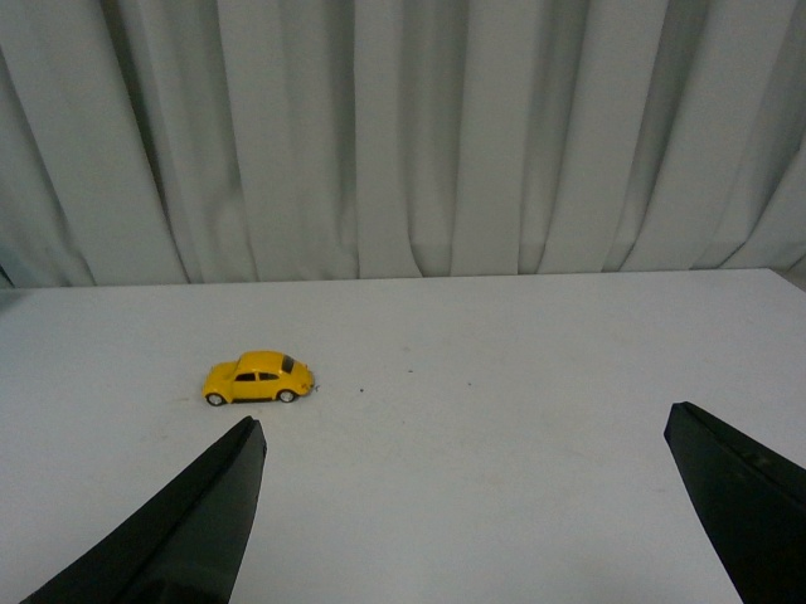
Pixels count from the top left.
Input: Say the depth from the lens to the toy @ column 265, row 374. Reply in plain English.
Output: Around 44.4cm.
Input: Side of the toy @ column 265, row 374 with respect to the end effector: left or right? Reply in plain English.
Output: My answer: left.
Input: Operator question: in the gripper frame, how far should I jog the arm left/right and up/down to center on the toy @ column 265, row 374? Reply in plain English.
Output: It's 13.2cm left and 20.4cm down in the gripper's frame.
